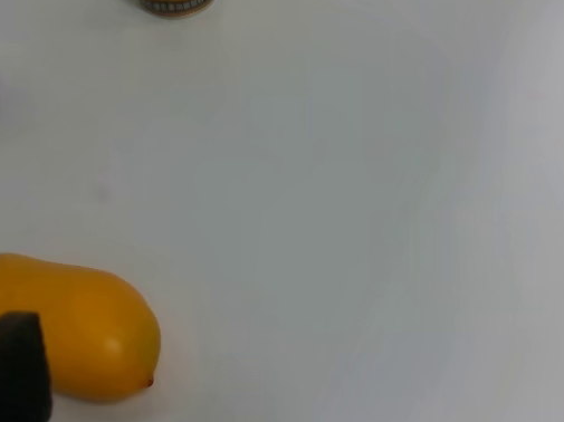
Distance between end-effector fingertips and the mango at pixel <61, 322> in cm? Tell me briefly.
25.8 centimetres from the fingertips.

